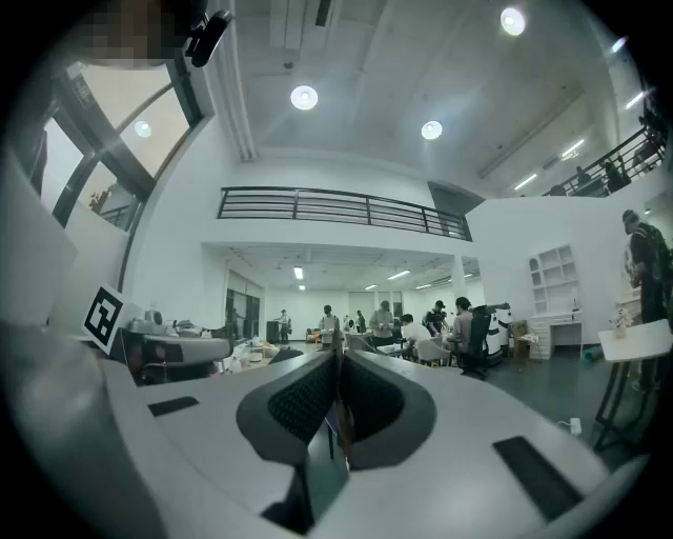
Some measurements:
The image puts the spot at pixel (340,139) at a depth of 3.74m.
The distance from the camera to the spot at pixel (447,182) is 4.52m.
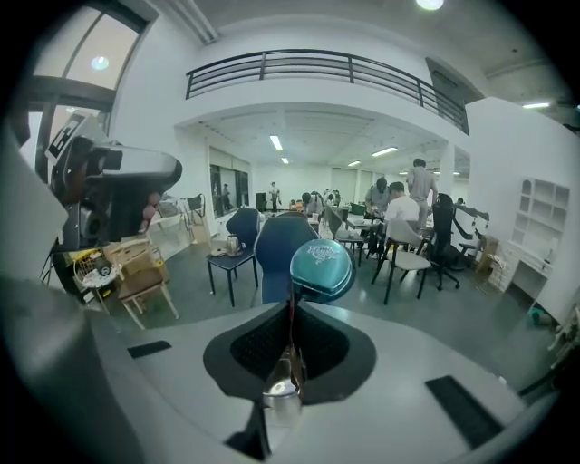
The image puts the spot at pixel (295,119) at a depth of 2.69m.
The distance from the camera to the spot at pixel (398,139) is 2.87m.
